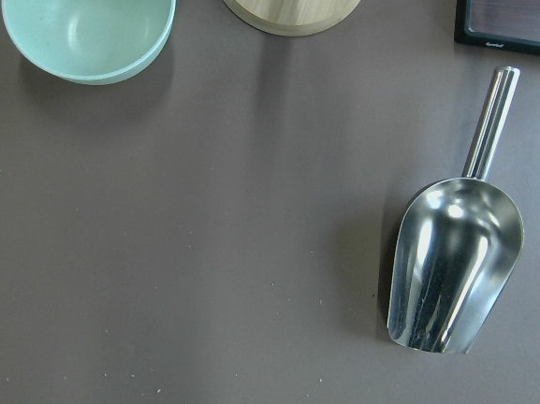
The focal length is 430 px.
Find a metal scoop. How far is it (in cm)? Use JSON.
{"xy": [446, 266], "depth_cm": 35.6}
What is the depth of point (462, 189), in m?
0.348
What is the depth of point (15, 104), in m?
0.382
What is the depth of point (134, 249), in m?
0.370
